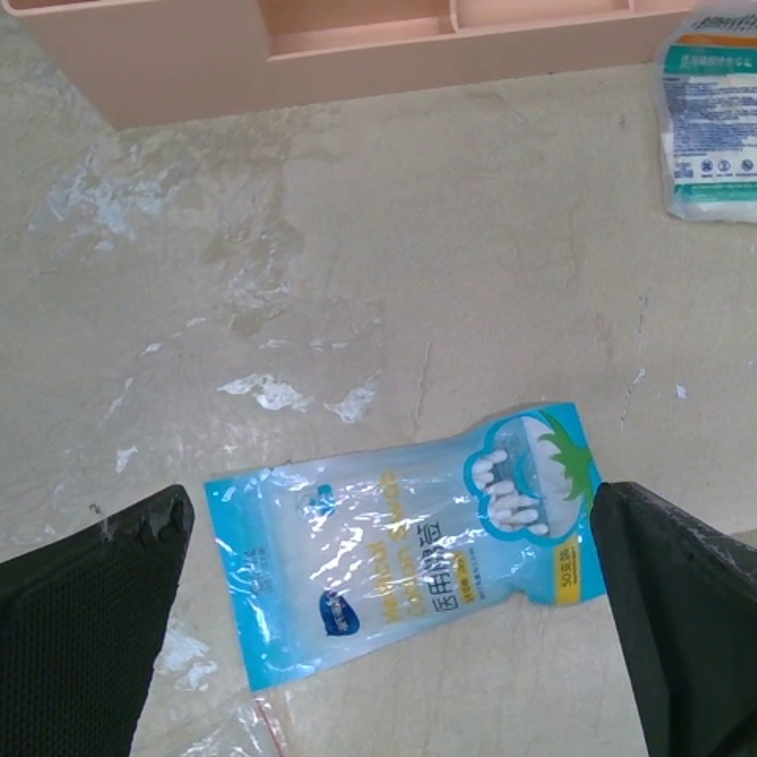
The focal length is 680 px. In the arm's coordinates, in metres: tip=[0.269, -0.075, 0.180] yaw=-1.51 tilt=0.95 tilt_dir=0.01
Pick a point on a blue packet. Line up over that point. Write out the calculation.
Blue packet: at (377, 543)
Where the gripper would land: (397, 482)
Gap right in the image: about -0.008 m
Gap up in the image: about -0.027 m
Image right, in the arm's axes = (cos(yaw), sin(yaw)) = (cos(-1.51), sin(-1.51)) = (0.061, -0.998)
Image up, in the arm's axes = (-sin(yaw), cos(yaw)) = (0.998, 0.061)
Move = gap right * image right + gap up * image up = -0.008 * (0.061, -0.998) + (-0.027) * (0.998, 0.061) = (-0.027, 0.006) m
New position = tip + move = (0.269, -0.075) + (-0.027, 0.006) = (0.242, -0.069) m
Distance to move = sqrt((-0.027)^2 + 0.006^2) = 0.028 m
Already lined up (within 0.02 m)? 0.028 >= 0.02, so no
